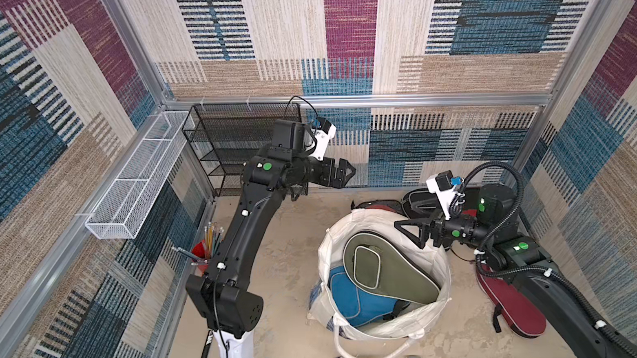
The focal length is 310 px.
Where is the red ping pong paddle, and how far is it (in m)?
(374, 207), 1.152 m
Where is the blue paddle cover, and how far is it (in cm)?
(360, 307), 87.9 cm
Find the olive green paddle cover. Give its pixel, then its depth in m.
(375, 266), 0.832 m
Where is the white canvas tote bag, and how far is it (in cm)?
(406, 238), 65.5 cm
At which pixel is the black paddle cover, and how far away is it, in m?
(419, 203), 0.722 m
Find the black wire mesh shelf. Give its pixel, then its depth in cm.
(228, 135), 107.5 cm
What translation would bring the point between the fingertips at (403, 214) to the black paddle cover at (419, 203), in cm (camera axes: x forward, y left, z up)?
1.8, -4.2, 2.5
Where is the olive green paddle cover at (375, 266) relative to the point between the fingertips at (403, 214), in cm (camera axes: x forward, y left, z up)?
12.8, 5.0, -13.9
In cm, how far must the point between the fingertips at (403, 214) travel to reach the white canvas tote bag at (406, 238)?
7.2
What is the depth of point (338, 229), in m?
0.774
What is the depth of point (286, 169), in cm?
56.6
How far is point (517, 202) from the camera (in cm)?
53.3
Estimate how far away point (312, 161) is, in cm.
67.6
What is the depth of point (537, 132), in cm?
104.3
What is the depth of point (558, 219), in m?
0.974
